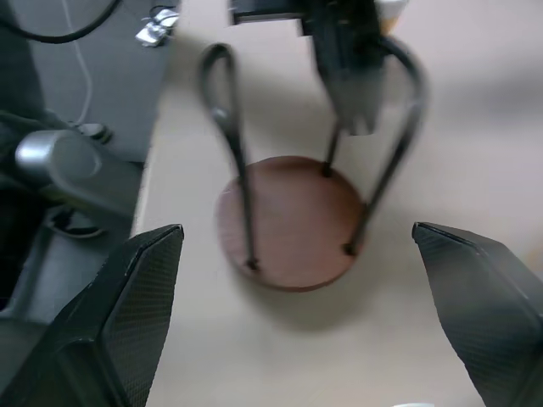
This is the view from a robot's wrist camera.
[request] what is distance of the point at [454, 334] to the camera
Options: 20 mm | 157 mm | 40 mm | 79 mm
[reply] 79 mm
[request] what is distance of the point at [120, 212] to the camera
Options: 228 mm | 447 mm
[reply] 447 mm
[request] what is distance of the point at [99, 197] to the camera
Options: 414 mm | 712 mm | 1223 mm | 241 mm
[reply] 414 mm
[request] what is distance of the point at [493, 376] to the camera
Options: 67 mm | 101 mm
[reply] 67 mm
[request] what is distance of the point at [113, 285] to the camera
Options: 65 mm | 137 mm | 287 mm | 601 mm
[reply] 65 mm
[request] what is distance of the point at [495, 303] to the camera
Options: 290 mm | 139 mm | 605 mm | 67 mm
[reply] 67 mm
